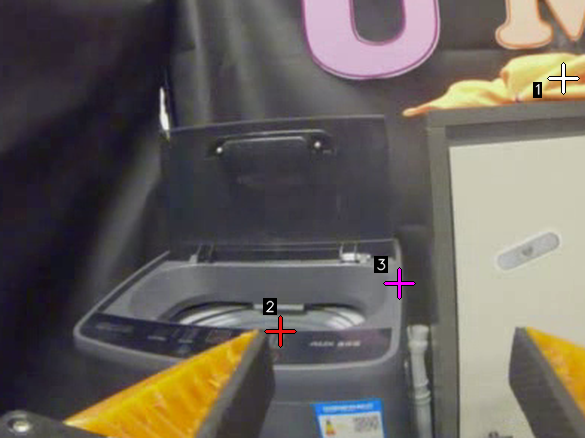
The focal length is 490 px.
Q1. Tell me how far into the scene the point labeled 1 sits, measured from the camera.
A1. 322 mm

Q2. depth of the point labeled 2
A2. 508 mm

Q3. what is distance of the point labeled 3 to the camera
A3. 597 mm

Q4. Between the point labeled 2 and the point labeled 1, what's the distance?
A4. 392 mm

